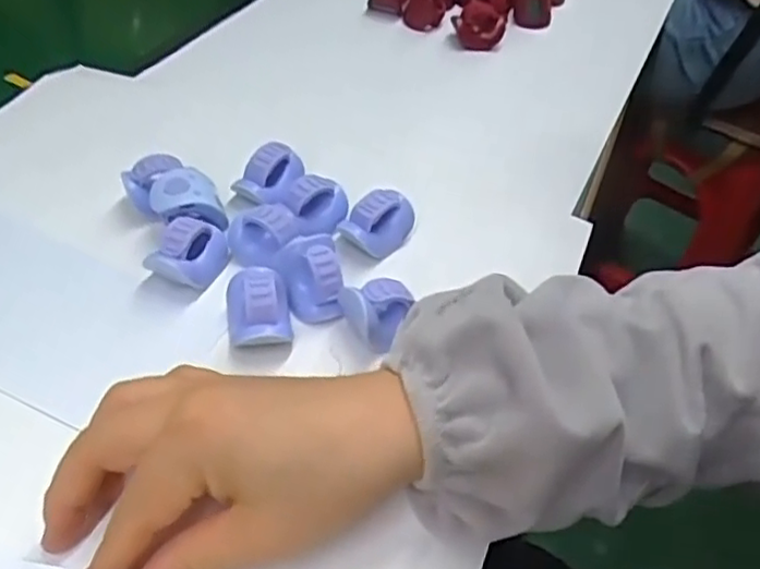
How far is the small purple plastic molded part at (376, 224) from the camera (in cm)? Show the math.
Endpoints: (403, 194), (359, 249)
Real size ≈ 3.8 cm
Size in pixels = sqrt((403 - 359)^2 + (249 - 194)^2) = 70 px
Focal length ≈ 720 px
Depth = focal length * real size / size in pixels = 720 * 3.8 / 70 = 39.1 cm
